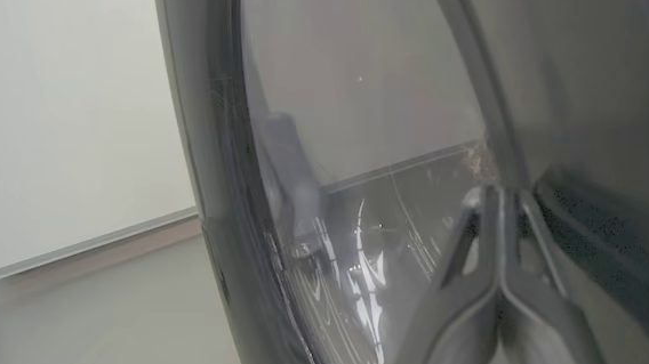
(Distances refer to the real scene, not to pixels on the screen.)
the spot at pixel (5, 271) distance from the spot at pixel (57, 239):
91 mm.
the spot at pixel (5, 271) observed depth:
1115 mm.
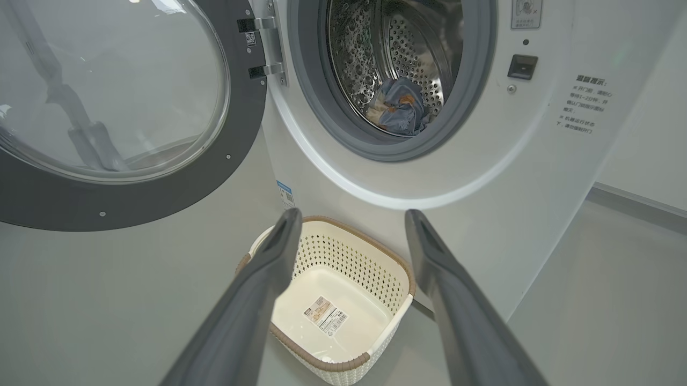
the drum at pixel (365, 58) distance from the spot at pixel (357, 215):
398 mm.
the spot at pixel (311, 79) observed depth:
439 mm.
